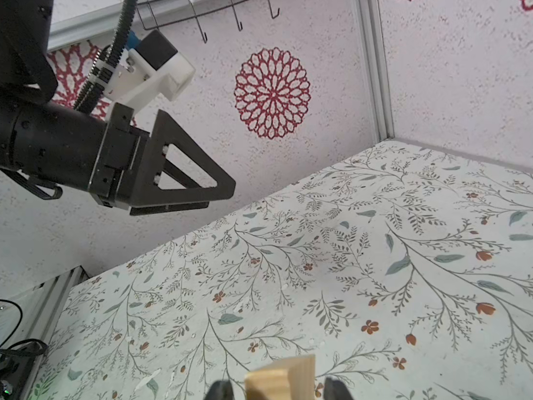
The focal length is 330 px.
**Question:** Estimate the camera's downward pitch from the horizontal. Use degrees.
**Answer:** 23°

